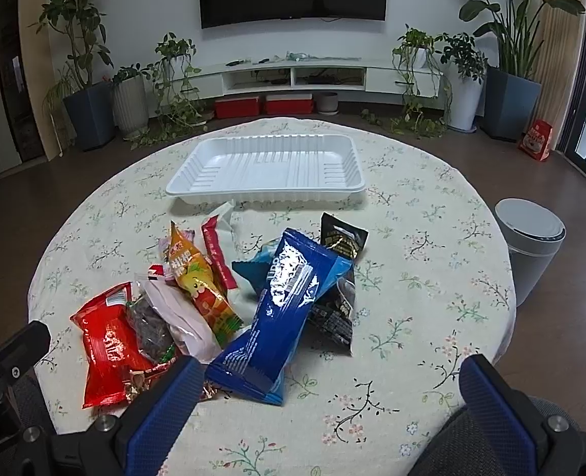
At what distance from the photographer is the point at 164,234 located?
1.247ft

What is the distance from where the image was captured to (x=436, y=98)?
1.79 metres

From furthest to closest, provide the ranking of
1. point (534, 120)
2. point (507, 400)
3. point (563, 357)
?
point (534, 120), point (563, 357), point (507, 400)

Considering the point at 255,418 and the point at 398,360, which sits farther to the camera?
the point at 398,360

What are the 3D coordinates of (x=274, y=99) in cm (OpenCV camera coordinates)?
(-14.6, -97.5, 203.5)

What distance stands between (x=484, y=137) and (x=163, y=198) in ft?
7.13

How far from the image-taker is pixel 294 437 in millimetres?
170

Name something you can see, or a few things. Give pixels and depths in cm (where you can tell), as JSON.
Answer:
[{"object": "black pouch", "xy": [339, 282]}, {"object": "white plastic tray", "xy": [350, 160], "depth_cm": 45.3}, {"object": "grey bin", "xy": [532, 241], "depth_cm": 55.7}, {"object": "long blue biscuit pack", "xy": [289, 302], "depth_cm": 19.9}]

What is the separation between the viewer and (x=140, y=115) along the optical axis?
6.613ft

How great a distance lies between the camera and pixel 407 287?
0.27 m

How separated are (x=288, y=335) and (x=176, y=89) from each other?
2.15 m

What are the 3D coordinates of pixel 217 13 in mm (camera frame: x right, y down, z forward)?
(-589, -1605, 1757)

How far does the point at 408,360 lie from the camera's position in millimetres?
212

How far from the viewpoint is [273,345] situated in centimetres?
18.8

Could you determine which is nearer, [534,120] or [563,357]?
[563,357]

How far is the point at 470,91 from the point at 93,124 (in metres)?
2.72

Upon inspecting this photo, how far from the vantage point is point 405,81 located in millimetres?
1740

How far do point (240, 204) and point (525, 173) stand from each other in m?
1.82
